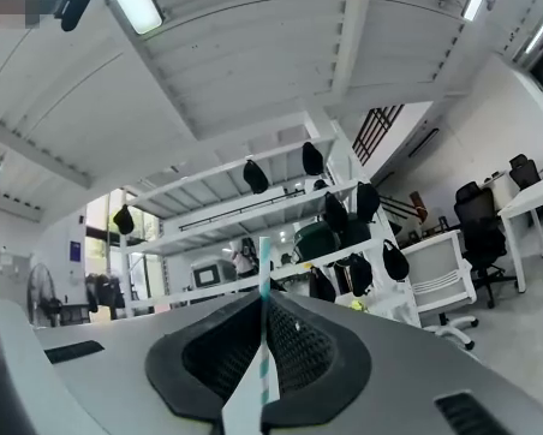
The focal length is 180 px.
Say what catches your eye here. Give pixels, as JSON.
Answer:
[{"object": "teal-and-white straw", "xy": [264, 274]}]

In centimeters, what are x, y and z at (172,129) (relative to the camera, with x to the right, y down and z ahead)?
(-122.7, -108.8, 190.8)

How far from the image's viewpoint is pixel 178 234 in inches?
47.55

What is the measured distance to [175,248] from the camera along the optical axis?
1549mm

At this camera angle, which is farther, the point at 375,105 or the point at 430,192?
the point at 430,192

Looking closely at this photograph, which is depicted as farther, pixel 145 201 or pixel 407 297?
pixel 145 201

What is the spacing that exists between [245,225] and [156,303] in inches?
35.52

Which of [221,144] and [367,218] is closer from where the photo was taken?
[367,218]

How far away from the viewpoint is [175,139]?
80.87 inches

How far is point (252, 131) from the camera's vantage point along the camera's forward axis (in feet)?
6.66

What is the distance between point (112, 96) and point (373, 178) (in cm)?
597.0

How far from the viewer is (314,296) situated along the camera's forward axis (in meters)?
0.99

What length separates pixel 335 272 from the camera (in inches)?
85.32

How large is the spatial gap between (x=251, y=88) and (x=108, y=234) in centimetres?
518.6

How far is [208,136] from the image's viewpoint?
2019 millimetres

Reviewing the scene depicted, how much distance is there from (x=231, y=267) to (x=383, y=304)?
1.14 meters

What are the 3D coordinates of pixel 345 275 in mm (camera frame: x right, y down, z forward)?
(874, 695, 2045)

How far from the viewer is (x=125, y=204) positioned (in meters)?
1.27
